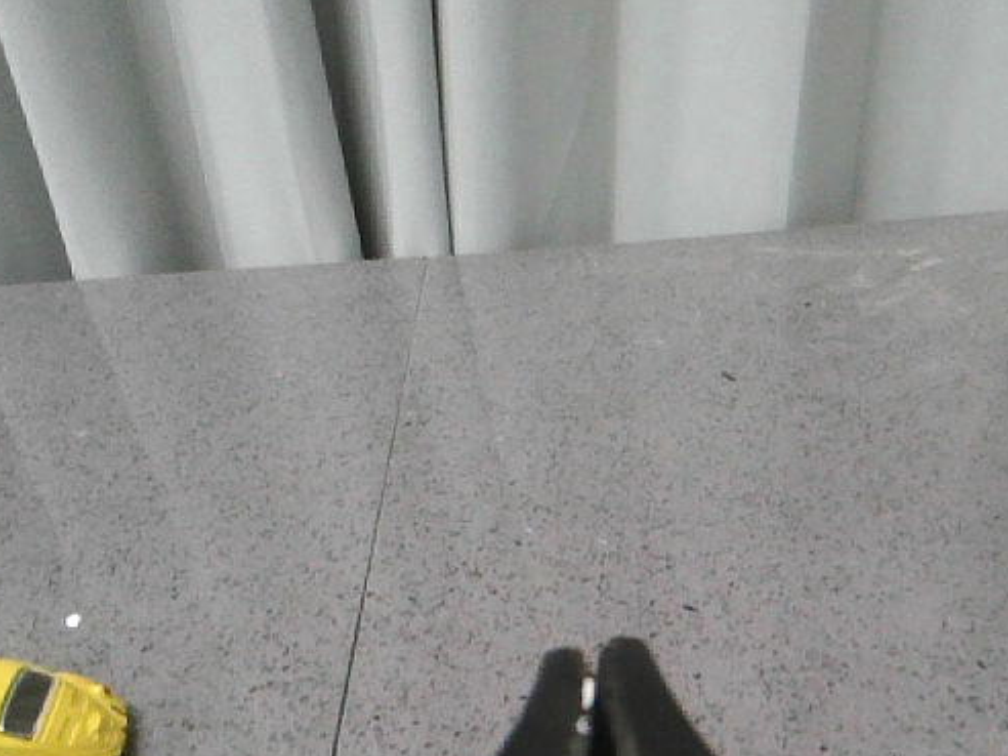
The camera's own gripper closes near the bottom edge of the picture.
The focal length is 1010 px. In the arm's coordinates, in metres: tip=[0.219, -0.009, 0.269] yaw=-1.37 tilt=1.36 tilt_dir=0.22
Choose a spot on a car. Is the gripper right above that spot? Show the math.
Car: at (31, 736)
Spot straight below the gripper: below the picture
Gap right in the picture ≈ -0.185 m
Gap up in the picture ≈ 0.128 m
Picture right, in the arm's axes = (cos(yaw), sin(yaw)) = (cos(-1.37), sin(-1.37)) = (0.199, -0.980)
Picture up, in the arm's axes = (-sin(yaw), cos(yaw)) = (0.980, 0.199)
Move = gap right × picture right + gap up × picture up = -0.185 × (0.199, -0.980) + 0.128 × (0.980, 0.199) = (0.089, 0.207) m
Goal = tip + move = (0.219, -0.009) + (0.089, 0.207) = (0.308, 0.198) m
Distance to move = √(0.089² + 0.207²) = 0.225 m
Lined up (within 0.02 m)? 0.225 ≥ 0.02, so no
